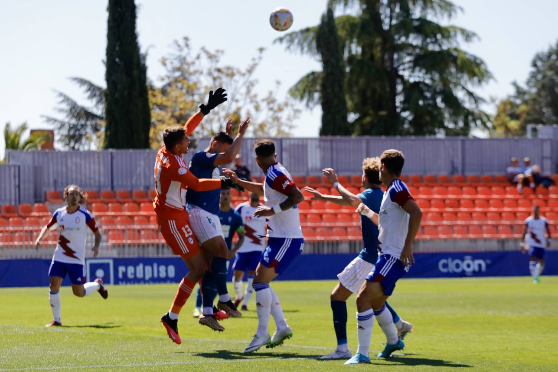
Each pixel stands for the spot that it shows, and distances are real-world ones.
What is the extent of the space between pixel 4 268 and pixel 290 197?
18419 millimetres

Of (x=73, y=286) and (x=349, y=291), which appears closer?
(x=349, y=291)

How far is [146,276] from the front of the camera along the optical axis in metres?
26.5

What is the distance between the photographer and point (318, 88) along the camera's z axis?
168 feet

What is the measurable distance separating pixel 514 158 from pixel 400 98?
16.1 metres

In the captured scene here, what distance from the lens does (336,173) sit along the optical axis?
35.5 metres

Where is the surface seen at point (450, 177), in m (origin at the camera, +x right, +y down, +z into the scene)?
(7.11, -0.36, 36.70)

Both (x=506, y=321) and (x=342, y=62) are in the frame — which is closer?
(x=506, y=321)

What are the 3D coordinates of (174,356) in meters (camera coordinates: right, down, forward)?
(-1.07, 1.76, 9.12)

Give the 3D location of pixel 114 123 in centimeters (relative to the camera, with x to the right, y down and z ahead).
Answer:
(-752, -288, 4049)

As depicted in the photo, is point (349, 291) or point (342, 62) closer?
point (349, 291)

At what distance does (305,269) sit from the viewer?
27.5 metres

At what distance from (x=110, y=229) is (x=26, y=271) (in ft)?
8.94

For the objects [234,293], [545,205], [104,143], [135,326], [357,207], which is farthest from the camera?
[104,143]

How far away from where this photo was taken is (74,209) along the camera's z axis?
1352 centimetres

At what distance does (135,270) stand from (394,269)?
62.2 feet

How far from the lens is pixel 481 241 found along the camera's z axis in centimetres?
2956

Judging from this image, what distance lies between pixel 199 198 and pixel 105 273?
16.4 m

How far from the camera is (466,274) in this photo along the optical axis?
93.8 ft

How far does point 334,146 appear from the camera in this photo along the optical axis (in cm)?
3657

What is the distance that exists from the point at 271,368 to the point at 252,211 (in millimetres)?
8473

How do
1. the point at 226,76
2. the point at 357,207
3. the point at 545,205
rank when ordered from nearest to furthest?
the point at 357,207 → the point at 545,205 → the point at 226,76

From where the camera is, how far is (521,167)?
38366mm
